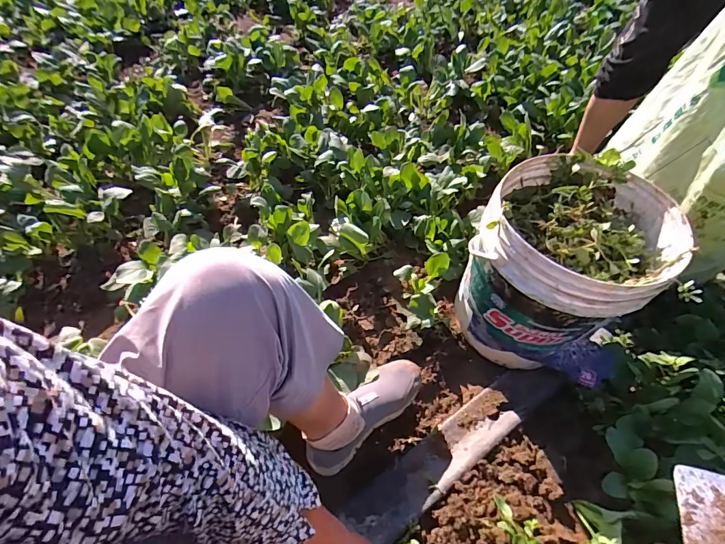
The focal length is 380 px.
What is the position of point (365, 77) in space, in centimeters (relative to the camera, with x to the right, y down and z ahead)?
(1.0, -69.8, 137.2)

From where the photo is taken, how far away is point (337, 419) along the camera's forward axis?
0.61 metres

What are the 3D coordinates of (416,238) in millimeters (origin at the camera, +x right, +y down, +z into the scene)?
(144, -89, 1019)

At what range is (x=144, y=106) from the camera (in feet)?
3.99

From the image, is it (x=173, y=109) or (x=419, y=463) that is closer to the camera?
(x=419, y=463)

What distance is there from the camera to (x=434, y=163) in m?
1.11

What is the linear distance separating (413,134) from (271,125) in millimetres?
444

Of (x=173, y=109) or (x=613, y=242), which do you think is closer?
(x=613, y=242)

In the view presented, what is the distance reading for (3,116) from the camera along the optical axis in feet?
3.80

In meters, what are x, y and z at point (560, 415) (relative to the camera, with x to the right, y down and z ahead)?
(0.407, 0.294, 0.786)

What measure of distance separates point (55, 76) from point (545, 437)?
5.950ft

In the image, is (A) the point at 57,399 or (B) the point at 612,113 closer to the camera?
(A) the point at 57,399

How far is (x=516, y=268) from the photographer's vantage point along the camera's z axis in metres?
0.61

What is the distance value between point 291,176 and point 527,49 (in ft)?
3.35

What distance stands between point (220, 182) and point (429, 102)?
0.80 meters

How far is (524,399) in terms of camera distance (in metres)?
0.81

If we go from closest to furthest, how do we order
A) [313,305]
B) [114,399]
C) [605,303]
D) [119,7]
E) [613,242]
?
[114,399] < [313,305] < [605,303] < [613,242] < [119,7]

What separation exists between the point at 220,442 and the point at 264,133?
1.03m

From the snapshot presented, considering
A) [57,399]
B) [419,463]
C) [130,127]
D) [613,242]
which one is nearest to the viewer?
[57,399]

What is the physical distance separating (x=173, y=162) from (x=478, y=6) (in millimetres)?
1546

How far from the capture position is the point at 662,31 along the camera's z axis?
80.0 cm

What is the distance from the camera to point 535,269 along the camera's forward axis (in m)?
0.58

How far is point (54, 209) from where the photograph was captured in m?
0.89
